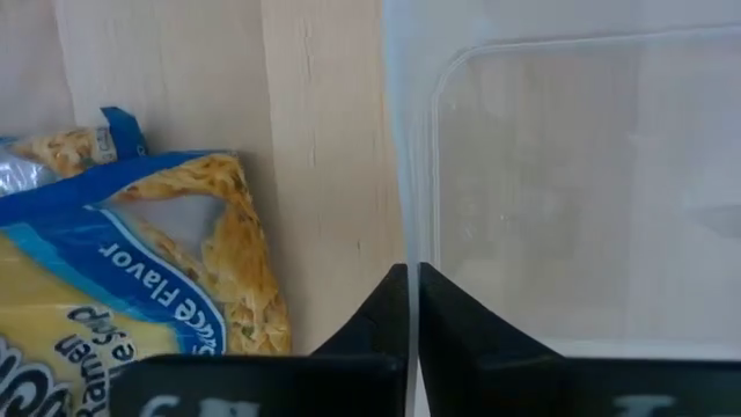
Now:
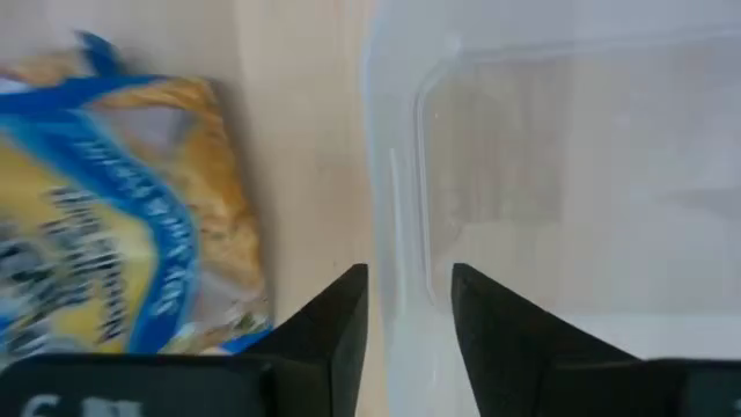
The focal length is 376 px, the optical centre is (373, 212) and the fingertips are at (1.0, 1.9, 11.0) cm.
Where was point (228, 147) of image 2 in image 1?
[258, 230]
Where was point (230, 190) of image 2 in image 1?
[262, 276]
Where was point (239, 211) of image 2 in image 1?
[269, 300]
